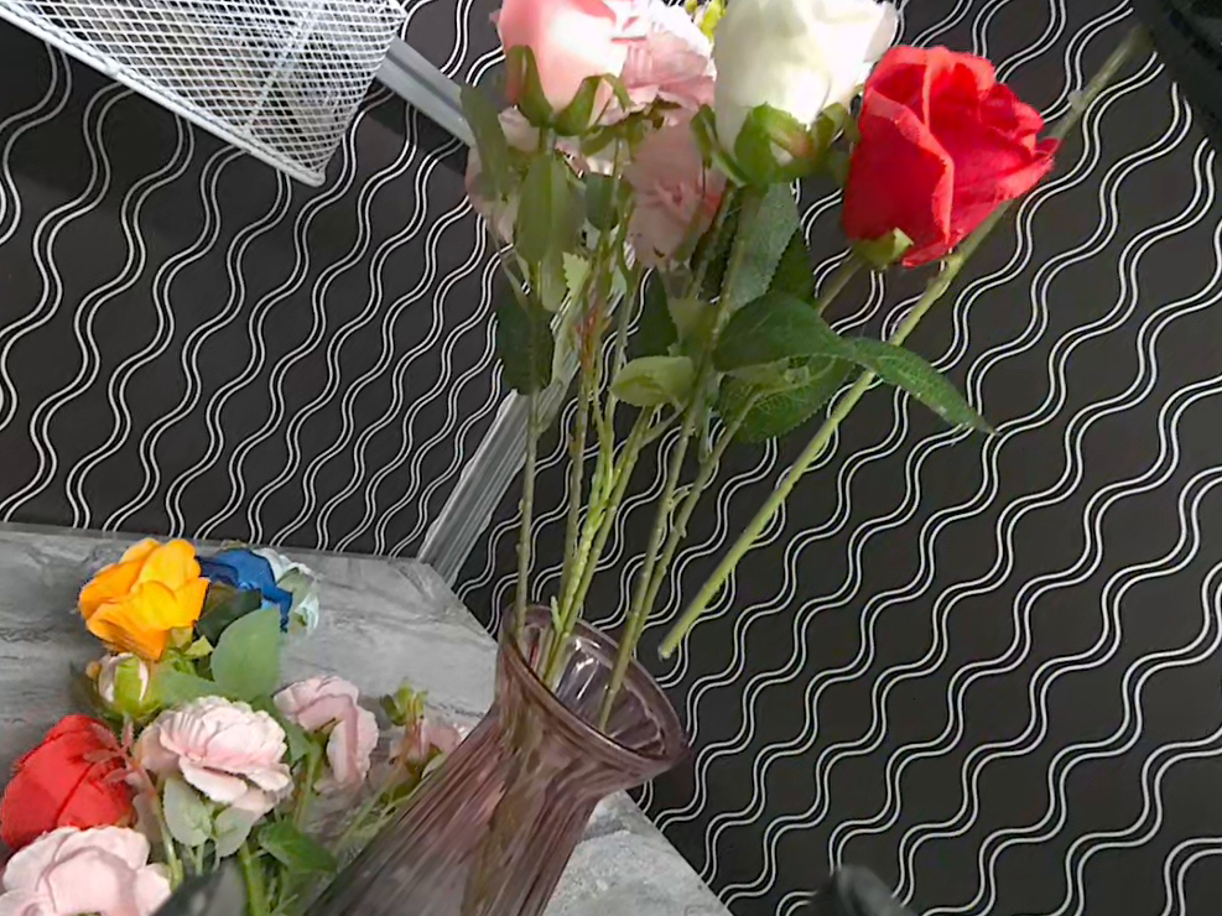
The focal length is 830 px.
1. If the red bloom at pixel (952, 151) were knocked directly away from the pale pink bloom at pixel (86, 873), would it slide toward the left or right edge of the picture?
A. left B. right
B.
2. Starting a slow upward pan at the bottom of the picture, which would a viewer see before the other: the pale pink bloom at pixel (86, 873) or the red bloom at pixel (952, 151)?
A. the red bloom B. the pale pink bloom
B.
